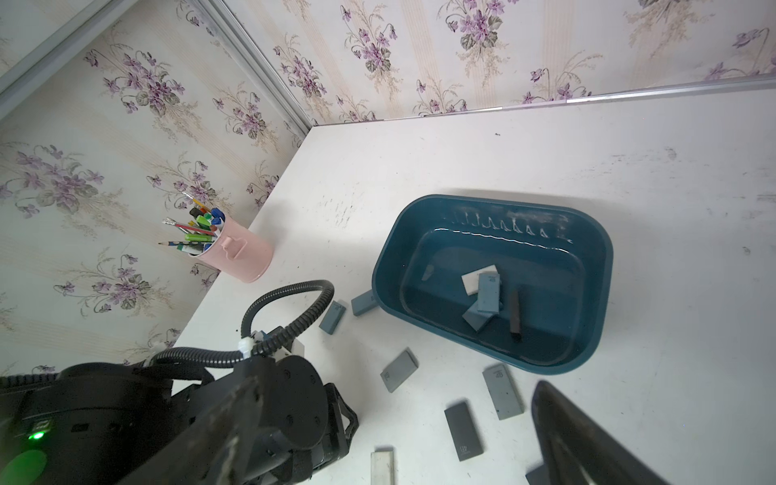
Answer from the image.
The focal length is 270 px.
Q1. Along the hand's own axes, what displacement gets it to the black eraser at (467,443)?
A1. Getting the fingertips onto the black eraser at (467,443) requires moving 7.7 cm to the right, 21.0 cm down and 10.1 cm forward.

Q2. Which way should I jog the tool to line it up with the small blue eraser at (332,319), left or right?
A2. With the gripper as reference, the small blue eraser at (332,319) sits to the left.

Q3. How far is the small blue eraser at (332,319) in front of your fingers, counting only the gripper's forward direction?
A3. Counting only the direction the gripper points, the small blue eraser at (332,319) is ahead of the jaw tips by 26.6 cm.

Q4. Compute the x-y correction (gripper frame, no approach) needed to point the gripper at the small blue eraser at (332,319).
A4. To line the gripper up with the small blue eraser at (332,319) in its own frame, it should move 9.3 cm to the left and 20.3 cm down.

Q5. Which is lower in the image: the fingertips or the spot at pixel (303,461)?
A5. The spot at pixel (303,461) is lower in the image.

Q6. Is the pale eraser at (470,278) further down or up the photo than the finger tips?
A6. In the photo, the pale eraser at (470,278) appears further up.

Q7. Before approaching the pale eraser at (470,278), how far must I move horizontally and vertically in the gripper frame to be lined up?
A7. The sideways and vertical offset from the gripper's axis to the pale eraser at (470,278) is 10.2 cm to the right and 11.3 cm down.

